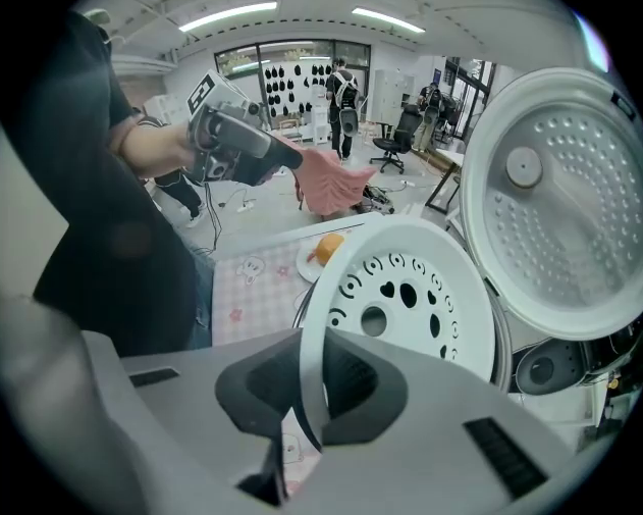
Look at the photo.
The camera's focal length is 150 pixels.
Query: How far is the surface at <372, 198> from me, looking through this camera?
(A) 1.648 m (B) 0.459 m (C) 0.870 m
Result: (A) 1.648 m
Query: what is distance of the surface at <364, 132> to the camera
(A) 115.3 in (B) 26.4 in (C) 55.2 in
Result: (A) 115.3 in
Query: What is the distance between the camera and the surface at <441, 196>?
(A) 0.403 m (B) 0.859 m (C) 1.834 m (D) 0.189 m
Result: (C) 1.834 m
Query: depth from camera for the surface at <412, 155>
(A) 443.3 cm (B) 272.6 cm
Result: (B) 272.6 cm
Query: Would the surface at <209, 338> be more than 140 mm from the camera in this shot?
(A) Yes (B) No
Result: (A) Yes
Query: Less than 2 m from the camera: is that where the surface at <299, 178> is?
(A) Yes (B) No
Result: (A) Yes
